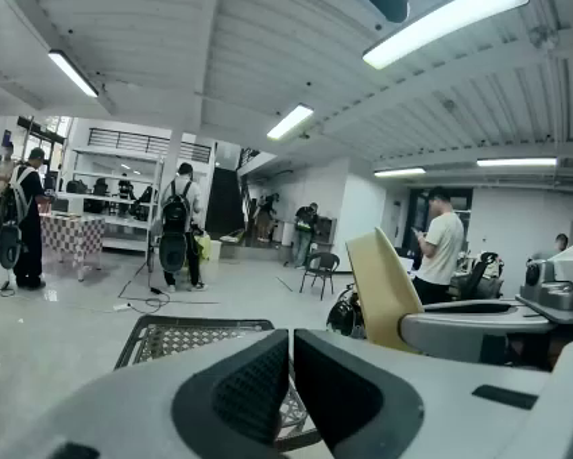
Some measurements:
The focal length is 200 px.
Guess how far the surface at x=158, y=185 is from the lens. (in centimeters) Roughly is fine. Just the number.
377
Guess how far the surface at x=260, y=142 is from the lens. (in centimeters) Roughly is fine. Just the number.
444
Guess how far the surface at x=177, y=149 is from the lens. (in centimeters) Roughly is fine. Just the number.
382
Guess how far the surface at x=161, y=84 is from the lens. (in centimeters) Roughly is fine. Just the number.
241
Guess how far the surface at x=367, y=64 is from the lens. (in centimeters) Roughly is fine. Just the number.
171
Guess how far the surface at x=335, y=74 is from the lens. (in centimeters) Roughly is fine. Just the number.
200
